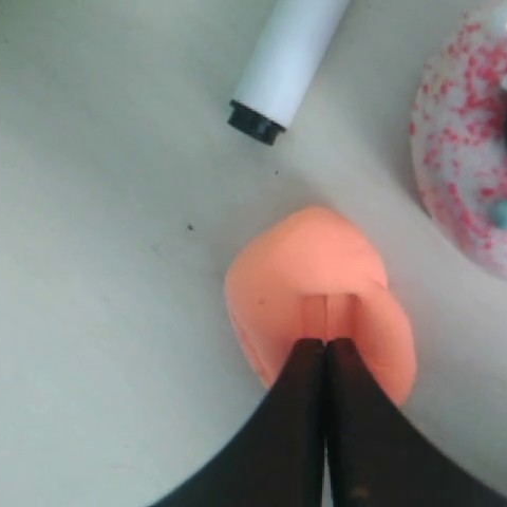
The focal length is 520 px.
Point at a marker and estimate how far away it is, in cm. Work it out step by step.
Position in the image: (299, 31)
Edges: (257, 46), (313, 74)
Size in the image = sqrt((313 - 257)^2 + (74 - 46)^2) = 63 px
Real size ≈ 1.5 cm
Depth = focal length * real size / size in the image = 520 * 1.5 / 63 = 12.4 cm
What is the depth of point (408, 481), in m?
0.066
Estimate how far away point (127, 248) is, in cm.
14.2
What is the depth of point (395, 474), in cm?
6.8
